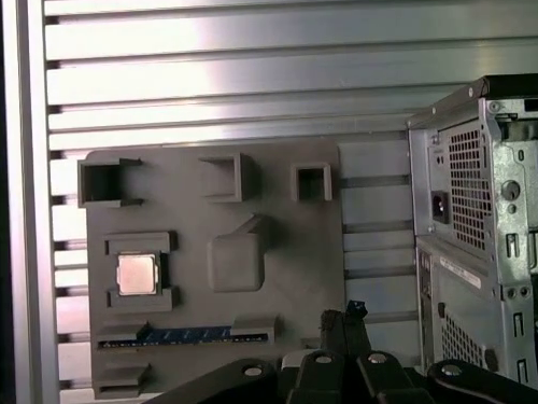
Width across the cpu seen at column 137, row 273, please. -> Somewhere near 3.5 centimetres.
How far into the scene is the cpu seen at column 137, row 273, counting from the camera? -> Around 35.2 centimetres.
